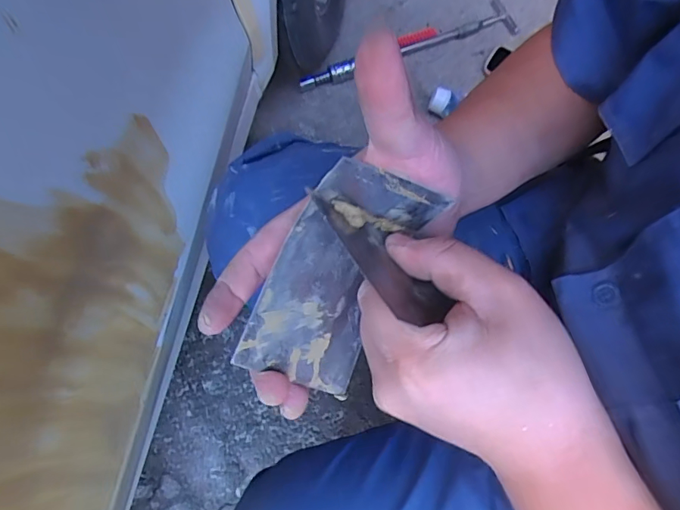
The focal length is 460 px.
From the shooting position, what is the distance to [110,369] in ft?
1.276

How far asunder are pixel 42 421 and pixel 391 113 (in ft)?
1.063

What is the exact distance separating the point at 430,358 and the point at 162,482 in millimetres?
700

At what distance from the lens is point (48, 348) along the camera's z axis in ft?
1.048

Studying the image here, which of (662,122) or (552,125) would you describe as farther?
(552,125)

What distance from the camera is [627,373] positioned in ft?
0.859

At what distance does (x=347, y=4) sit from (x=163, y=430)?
0.882m

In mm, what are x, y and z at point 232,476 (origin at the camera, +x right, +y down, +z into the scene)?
(-169, 348, 721)

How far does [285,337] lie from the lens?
229 millimetres

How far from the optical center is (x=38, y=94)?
56.0 centimetres

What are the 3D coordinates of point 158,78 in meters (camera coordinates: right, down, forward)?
(-0.232, -0.226, 0.588)

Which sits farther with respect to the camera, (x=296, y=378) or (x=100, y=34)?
(x=100, y=34)

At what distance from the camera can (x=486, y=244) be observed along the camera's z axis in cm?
37.2

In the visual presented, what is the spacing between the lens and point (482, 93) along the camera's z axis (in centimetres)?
33.4

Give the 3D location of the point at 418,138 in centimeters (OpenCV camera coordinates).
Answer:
(3.6, -5.4, 21.1)

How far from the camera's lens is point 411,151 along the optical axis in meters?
0.217

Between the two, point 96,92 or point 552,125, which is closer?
point 552,125

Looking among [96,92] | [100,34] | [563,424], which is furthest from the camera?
[96,92]

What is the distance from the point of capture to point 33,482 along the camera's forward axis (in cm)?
32.5

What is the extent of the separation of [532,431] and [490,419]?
19 millimetres

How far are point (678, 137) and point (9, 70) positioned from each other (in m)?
0.630

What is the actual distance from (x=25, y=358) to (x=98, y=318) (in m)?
0.069

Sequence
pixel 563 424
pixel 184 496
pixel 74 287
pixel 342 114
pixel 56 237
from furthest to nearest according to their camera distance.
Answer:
pixel 342 114
pixel 184 496
pixel 74 287
pixel 56 237
pixel 563 424
